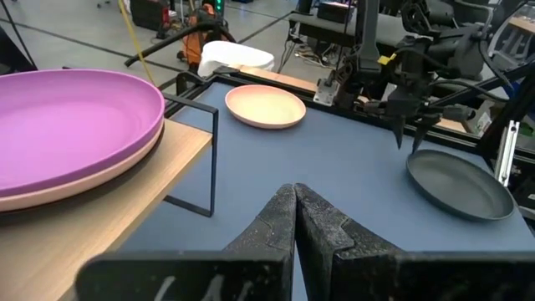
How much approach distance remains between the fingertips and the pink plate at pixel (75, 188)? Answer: 58 mm from the fingertips.
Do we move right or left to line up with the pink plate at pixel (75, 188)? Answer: Should be left.
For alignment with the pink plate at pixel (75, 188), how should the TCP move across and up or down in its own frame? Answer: Go 135 mm to the left and 25 mm down.
